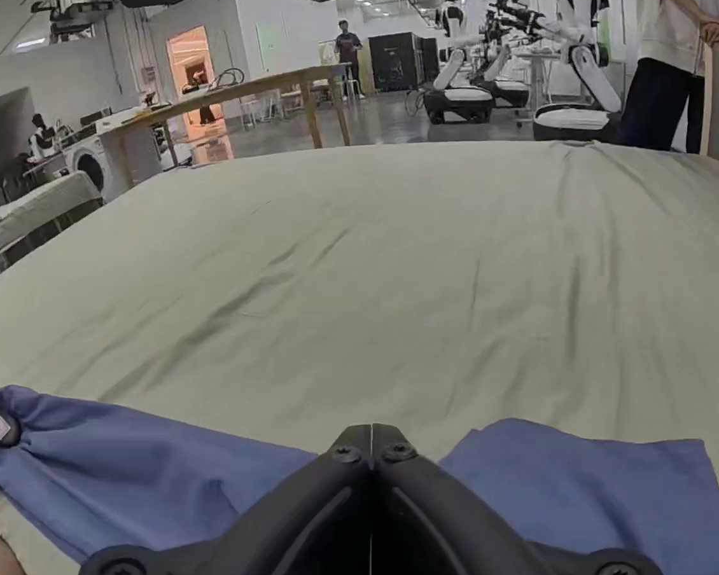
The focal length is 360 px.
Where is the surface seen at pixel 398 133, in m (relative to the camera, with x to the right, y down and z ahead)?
(0.399, -1.600, 3.503)

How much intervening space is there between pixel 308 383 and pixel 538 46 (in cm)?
466.6

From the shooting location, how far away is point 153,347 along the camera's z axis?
35.6cm

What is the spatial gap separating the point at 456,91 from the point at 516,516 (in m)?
3.838

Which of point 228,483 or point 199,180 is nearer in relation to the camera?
point 228,483

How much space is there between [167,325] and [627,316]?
497 millimetres

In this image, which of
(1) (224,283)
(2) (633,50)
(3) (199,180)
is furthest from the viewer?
(2) (633,50)

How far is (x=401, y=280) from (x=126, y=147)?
2.818 metres

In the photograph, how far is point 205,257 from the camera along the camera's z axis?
529 millimetres

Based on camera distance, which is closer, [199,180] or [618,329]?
[618,329]

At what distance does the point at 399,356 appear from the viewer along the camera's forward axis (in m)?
0.301

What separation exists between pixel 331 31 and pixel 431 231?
8286mm

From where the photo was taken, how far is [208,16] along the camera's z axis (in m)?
5.328

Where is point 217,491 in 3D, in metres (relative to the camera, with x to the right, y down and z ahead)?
(-0.085, 0.121, 0.183)

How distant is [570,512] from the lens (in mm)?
149

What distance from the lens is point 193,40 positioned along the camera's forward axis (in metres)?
5.669

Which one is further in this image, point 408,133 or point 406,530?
point 408,133

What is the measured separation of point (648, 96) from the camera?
0.812 meters

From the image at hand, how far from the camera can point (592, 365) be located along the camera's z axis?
0.821 feet

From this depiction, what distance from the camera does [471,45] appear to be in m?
2.915

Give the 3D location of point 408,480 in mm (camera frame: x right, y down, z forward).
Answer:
(11, 46, 77)

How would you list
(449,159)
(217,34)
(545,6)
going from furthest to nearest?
1. (217,34)
2. (545,6)
3. (449,159)

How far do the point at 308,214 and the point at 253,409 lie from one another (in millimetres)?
407
